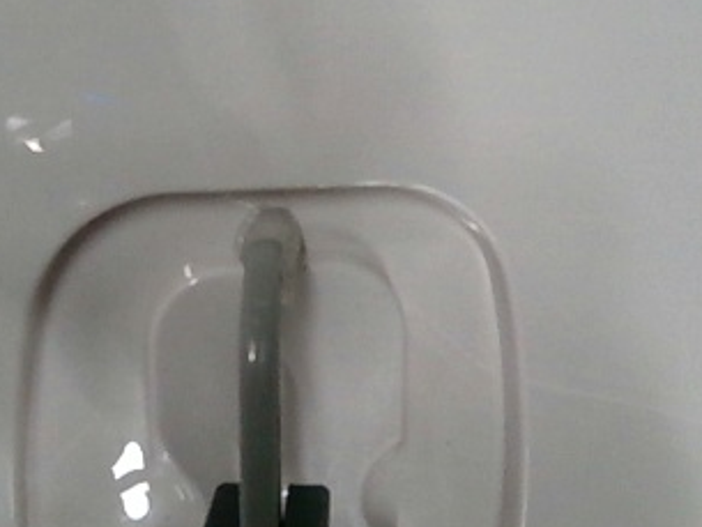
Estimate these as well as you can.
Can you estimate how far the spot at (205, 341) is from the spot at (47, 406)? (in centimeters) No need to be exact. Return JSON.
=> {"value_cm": 3}
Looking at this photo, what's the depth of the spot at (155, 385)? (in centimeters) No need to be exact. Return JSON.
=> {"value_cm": 16}
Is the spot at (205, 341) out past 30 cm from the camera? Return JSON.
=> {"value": false}
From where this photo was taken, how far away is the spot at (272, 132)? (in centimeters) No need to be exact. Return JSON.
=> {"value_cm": 16}
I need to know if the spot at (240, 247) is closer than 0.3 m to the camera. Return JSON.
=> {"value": true}
